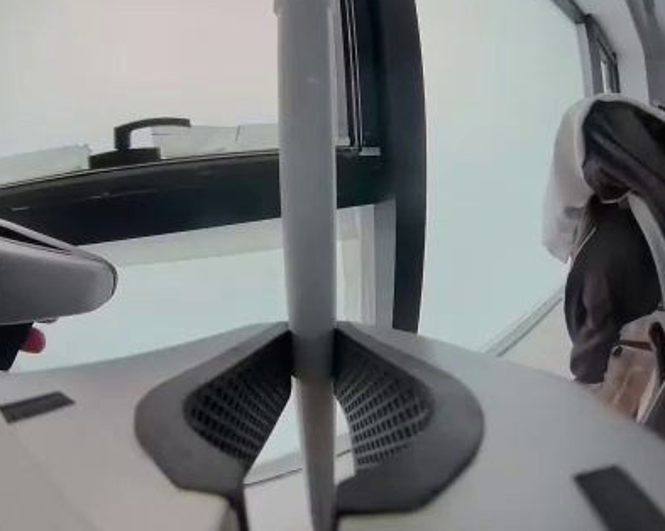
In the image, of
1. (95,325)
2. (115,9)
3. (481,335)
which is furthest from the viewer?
(481,335)

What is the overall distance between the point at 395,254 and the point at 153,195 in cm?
40.3

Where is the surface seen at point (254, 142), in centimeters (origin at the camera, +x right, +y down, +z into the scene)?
(-13.6, -20.9, 39.4)

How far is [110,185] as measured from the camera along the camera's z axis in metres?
0.269

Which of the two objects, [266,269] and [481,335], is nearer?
[266,269]

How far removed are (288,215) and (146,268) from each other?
42.6 cm

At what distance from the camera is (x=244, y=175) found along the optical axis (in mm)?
342

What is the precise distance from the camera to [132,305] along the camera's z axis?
0.400m

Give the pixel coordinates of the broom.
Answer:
[303, 78]

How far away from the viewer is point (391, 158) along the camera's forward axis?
1.290 feet

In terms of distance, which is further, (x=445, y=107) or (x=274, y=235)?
(x=445, y=107)

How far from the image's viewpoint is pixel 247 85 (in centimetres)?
35.0

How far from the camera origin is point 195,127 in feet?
1.106

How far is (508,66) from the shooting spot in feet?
1.888

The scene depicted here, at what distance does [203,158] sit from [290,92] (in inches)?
12.35

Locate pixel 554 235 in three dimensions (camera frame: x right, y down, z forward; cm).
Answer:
(47.2, -3.8, 45.3)

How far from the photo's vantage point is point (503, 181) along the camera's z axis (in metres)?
0.710

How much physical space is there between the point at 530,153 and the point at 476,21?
0.508 m
